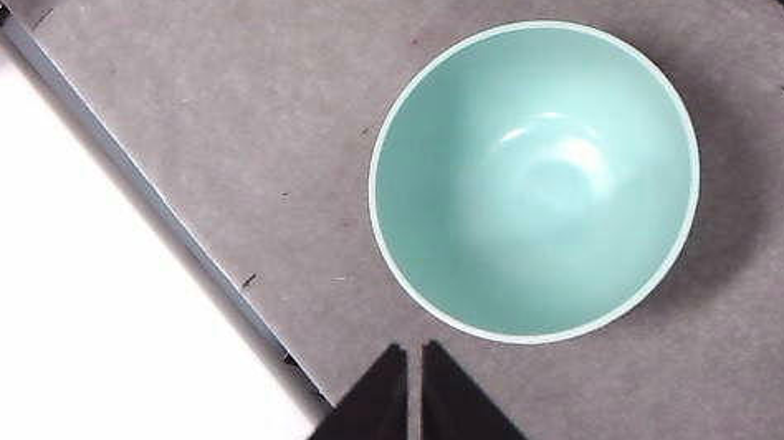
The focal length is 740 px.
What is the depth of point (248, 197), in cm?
37.3
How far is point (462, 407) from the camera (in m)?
0.097
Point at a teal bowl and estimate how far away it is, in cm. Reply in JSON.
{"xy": [535, 181], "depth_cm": 32.1}
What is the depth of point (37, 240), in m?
0.409
